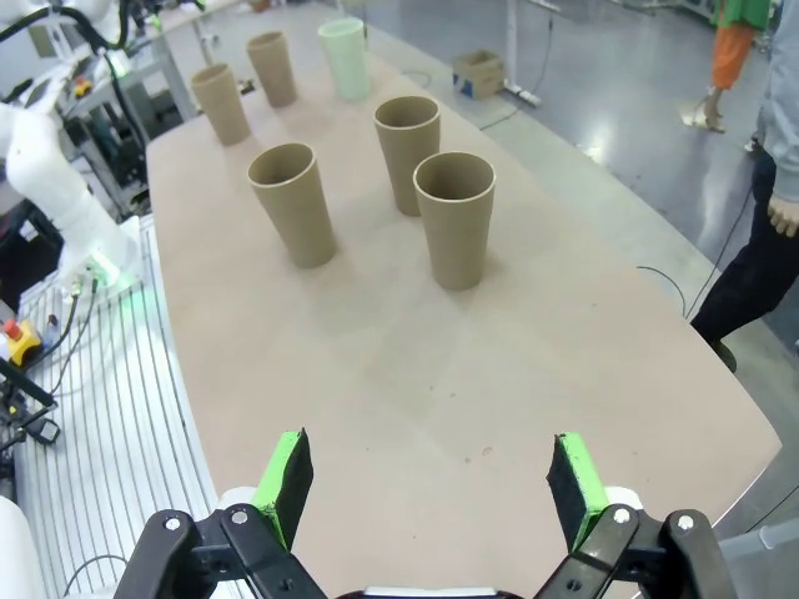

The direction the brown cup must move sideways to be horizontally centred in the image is right.
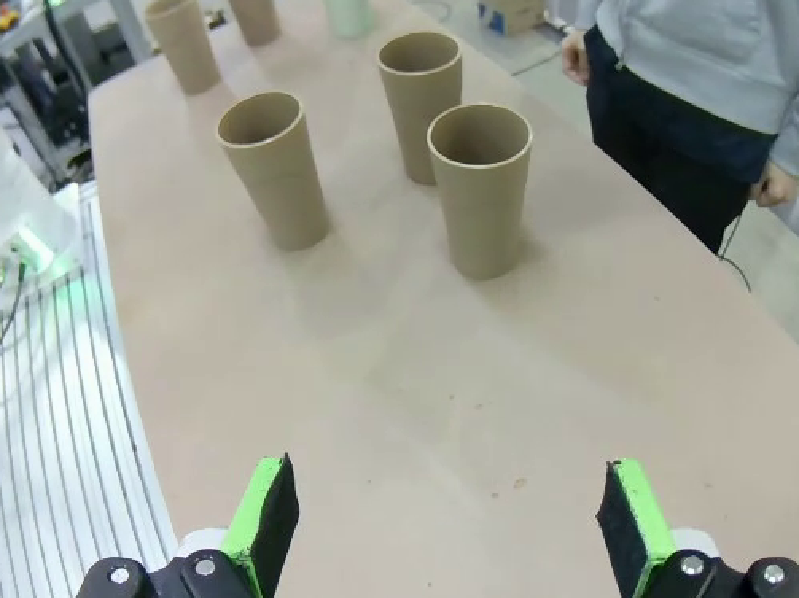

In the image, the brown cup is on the left.
